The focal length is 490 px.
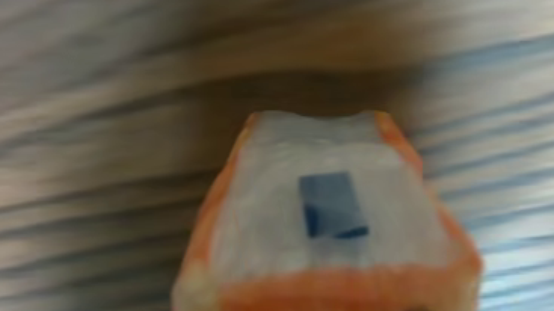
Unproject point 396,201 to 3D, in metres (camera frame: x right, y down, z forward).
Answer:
(0.016, 0.006, 0.066)

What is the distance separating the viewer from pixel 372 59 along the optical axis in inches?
3.12

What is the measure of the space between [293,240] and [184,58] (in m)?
0.04

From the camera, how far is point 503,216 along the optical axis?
8.5 cm

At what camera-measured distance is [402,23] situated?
7.7 centimetres

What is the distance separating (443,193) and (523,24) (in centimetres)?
3.1

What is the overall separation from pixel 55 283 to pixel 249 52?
0.198ft

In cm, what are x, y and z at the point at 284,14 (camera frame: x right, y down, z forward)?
(0.1, -2.2, 7.9)

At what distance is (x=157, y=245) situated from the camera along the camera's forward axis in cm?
9.5

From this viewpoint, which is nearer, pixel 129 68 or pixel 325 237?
pixel 325 237

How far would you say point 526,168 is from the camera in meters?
0.08

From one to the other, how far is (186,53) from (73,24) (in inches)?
0.74

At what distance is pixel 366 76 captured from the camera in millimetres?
80

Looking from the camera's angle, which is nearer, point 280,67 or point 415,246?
point 415,246

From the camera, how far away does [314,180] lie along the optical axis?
2.75 inches

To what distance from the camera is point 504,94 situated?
0.257 feet

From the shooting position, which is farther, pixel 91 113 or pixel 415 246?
pixel 91 113

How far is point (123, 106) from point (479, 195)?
0.06 metres

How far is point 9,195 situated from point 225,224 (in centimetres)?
5.1

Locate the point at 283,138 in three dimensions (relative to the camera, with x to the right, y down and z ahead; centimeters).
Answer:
(0.1, -0.3, 7.9)

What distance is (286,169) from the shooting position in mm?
72
